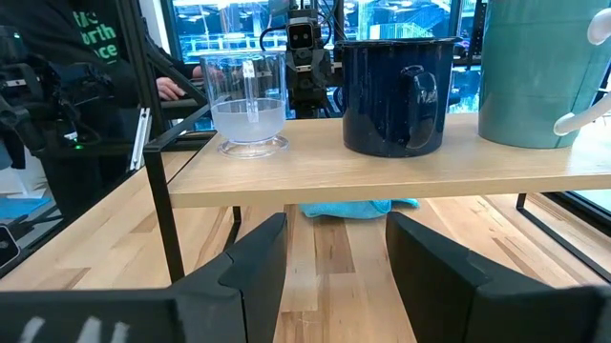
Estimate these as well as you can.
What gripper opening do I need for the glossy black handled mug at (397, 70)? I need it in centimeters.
8.2 cm
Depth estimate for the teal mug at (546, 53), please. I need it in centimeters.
22.9 cm
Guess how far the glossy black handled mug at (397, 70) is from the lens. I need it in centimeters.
21.9 cm
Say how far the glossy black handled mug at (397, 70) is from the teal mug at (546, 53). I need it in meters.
0.116 m
